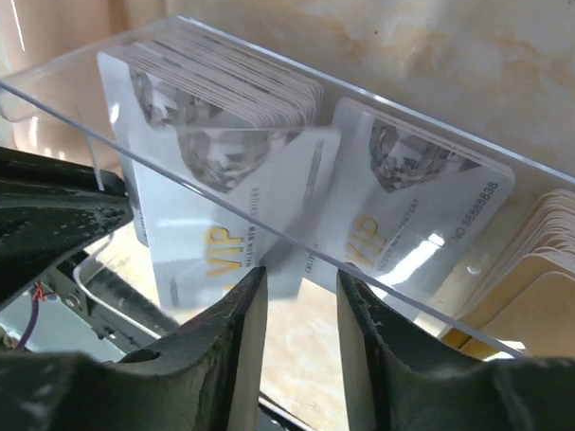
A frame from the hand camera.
Measured from the camera, the point at (432, 141) is 11.3 cm away.
Along the camera's viewing axis, the point at (411, 158) is 11.8 cm out.
The z-distance from the camera to the point at (476, 178) is 11.1 cm.
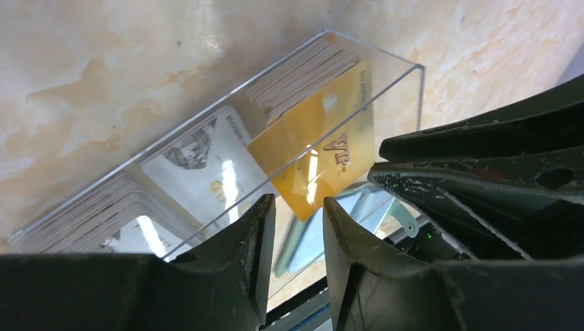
Measured from the camera, the point at (288, 289) is 34.5 cm away.
Along the camera's viewing axis, the point at (240, 305) is 7.0 cm out.
The z-distance from the camera to the point at (538, 243) is 11.8 cm.
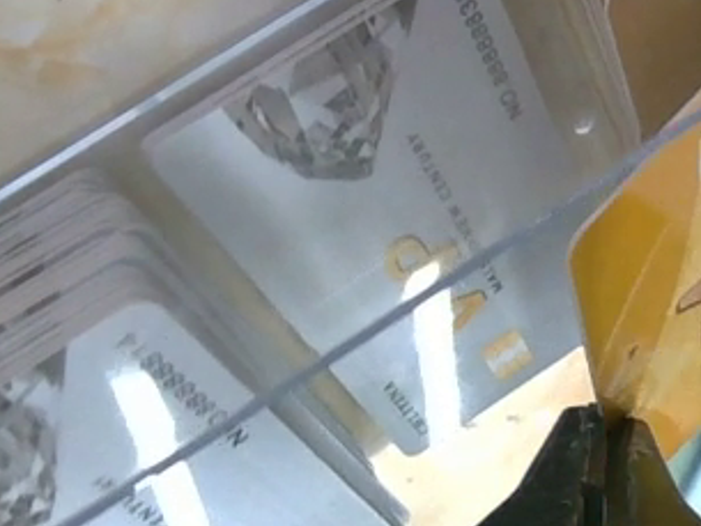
Measured from the camera, the point at (607, 304) is 11.4 cm away.
Along the camera's viewing axis, the point at (555, 366) is 21.2 cm out.
The z-distance from the camera to the point at (566, 58) is 16.1 cm.
